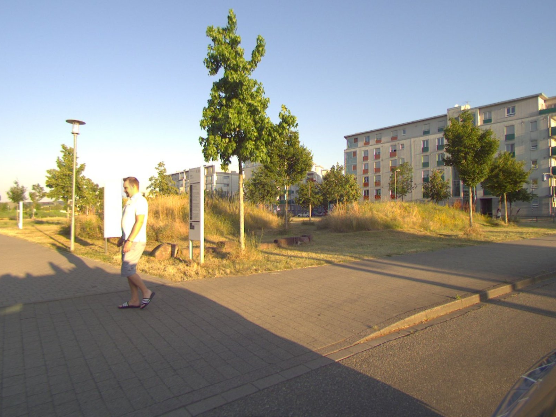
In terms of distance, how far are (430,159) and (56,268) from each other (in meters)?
69.0

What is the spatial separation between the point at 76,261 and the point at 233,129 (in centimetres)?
491

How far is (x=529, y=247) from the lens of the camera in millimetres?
12046

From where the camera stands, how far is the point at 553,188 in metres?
53.4

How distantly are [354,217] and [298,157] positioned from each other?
4.70 meters

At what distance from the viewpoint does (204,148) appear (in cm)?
845

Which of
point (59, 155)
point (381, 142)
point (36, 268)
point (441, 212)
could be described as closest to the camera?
point (36, 268)

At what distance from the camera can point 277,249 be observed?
1066 cm

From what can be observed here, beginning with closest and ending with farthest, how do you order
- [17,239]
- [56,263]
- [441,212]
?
[56,263] → [17,239] → [441,212]

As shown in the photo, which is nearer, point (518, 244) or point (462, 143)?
point (518, 244)

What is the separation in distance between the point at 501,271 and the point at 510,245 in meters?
5.75

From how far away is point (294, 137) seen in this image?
65.3ft

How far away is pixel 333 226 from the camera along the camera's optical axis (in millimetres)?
20016

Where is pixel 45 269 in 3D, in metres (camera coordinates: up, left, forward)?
(-1.21, 4.80, 6.83)

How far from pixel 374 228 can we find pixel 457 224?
8.51m

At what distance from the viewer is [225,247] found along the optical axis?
1028 cm

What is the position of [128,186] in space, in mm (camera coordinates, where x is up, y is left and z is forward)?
(288, 2042, 4586)

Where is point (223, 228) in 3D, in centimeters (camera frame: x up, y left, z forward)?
(-86, 244, 1532)

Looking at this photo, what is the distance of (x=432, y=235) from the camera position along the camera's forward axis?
1573cm

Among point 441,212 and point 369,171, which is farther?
point 369,171

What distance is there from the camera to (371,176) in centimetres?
7610

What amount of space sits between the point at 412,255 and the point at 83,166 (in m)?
27.4
